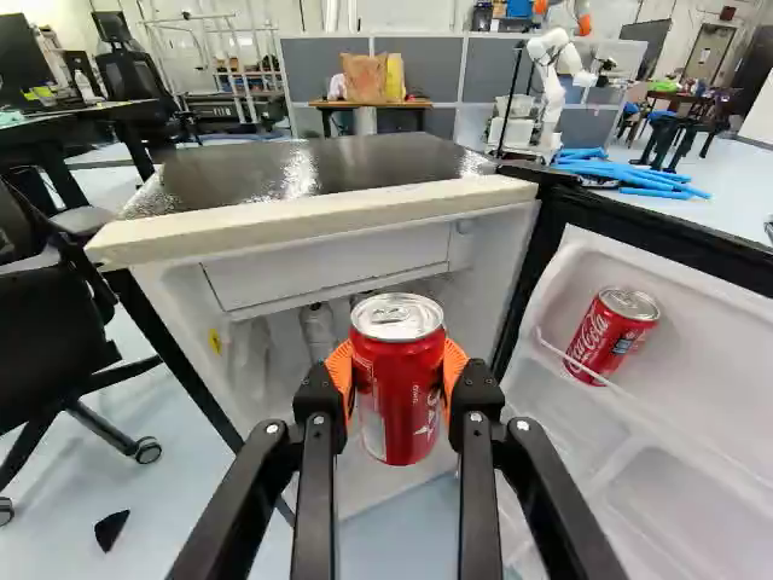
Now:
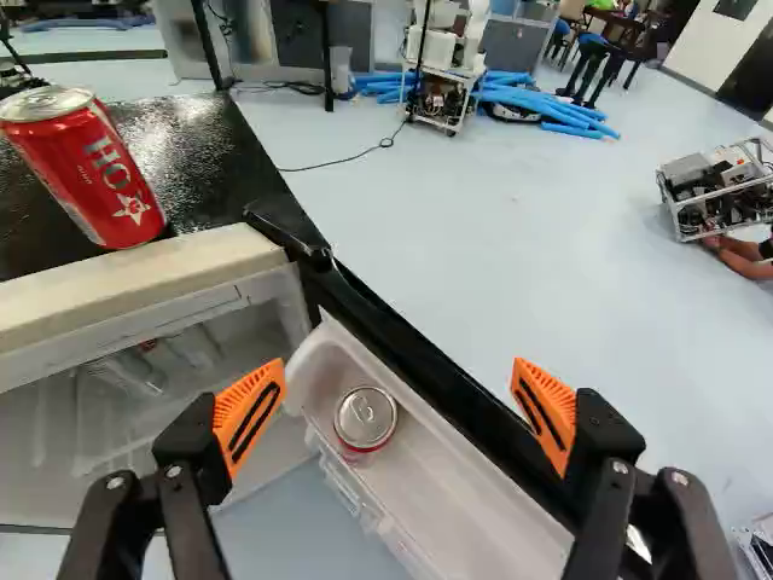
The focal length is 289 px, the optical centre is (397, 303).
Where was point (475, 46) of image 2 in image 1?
[551, 128]
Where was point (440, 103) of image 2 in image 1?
hidden
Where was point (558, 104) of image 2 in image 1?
[637, 171]
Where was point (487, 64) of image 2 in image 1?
[563, 141]
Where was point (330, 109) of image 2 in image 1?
hidden
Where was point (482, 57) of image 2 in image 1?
[558, 135]
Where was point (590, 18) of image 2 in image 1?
[653, 101]
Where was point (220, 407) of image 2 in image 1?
moved
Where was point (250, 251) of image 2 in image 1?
[517, 183]
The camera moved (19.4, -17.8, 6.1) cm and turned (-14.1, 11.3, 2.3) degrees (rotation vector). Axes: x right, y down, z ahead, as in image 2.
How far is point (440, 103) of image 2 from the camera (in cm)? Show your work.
Match in image 1: hidden, so can't triangulate
Depth by eye ≈ 226.0 cm
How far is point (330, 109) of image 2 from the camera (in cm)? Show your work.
Match in image 1: hidden, so can't triangulate
Depth by eye ≈ 244.0 cm
